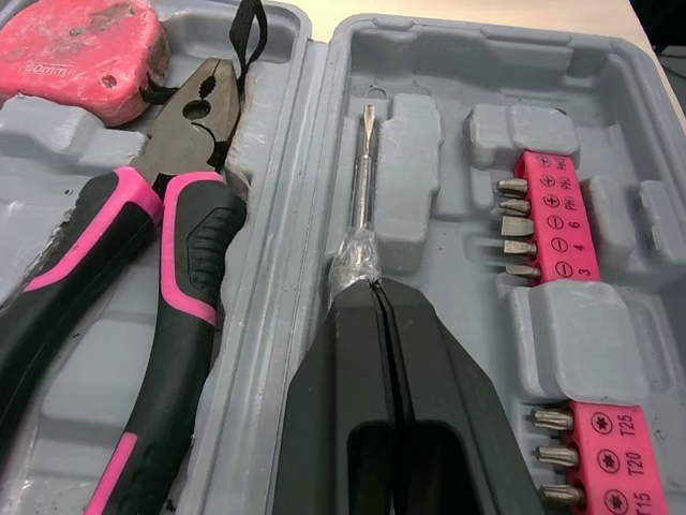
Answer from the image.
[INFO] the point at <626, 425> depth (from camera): 9 centimeters
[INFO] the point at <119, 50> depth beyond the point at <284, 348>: 4 centimeters
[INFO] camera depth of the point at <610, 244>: 12 centimeters
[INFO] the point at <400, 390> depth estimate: 6 centimeters
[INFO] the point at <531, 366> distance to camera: 10 centimeters
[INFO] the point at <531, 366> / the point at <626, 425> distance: 2 centimeters
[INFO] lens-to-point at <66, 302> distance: 11 centimeters
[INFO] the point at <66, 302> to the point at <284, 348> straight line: 6 centimeters
